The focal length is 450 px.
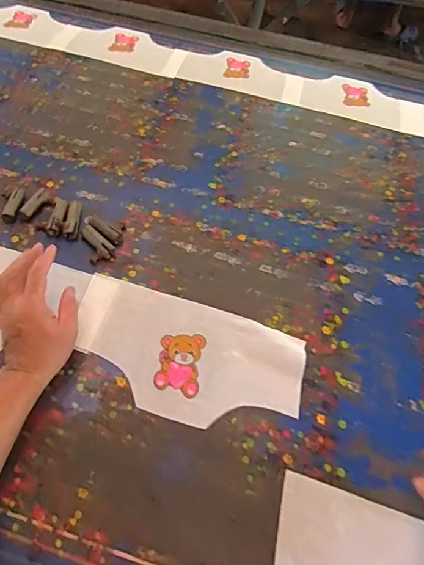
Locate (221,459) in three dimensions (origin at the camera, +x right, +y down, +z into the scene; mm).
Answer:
(8, 209, 606)

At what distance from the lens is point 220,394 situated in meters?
0.640

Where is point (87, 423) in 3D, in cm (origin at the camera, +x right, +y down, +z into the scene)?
(-15.8, 17.0, 59.4)

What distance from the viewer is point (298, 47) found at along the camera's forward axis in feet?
3.599

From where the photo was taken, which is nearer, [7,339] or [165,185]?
[7,339]

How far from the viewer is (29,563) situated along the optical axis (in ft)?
1.710

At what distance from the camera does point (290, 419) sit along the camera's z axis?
0.649 m

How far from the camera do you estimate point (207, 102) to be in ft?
3.095

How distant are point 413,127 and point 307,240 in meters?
0.438

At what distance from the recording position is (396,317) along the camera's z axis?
755 mm

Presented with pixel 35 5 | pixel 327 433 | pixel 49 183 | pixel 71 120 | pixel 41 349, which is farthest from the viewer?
pixel 35 5

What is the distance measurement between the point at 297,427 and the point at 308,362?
0.091 meters

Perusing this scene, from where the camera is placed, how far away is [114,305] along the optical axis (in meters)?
0.686

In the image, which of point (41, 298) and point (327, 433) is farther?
point (327, 433)

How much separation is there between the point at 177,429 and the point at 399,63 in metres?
1.054

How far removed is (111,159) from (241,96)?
35.5 centimetres

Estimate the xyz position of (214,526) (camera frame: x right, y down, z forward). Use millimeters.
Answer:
(-1, 268, 571)

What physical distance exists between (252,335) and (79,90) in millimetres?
644

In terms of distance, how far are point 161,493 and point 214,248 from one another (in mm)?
360

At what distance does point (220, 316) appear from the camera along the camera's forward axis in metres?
0.704

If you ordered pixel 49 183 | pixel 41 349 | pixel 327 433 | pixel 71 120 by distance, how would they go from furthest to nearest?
pixel 71 120
pixel 49 183
pixel 327 433
pixel 41 349

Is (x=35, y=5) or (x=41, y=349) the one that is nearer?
(x=41, y=349)

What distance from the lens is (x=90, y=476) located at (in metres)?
0.568
